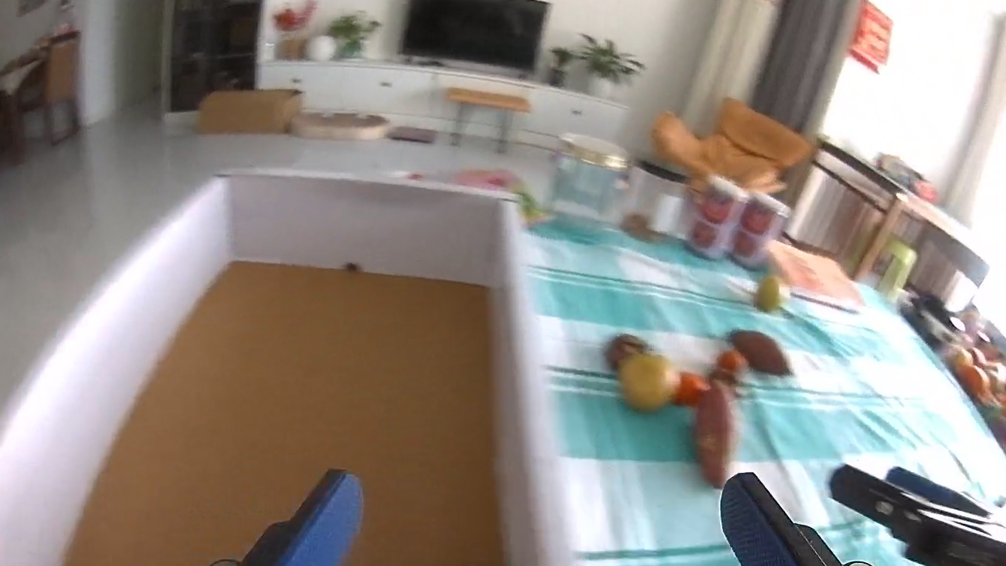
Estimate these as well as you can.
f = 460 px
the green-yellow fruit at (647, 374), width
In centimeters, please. 4.9
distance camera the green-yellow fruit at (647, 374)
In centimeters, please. 36.7
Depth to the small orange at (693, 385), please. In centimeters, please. 39.4
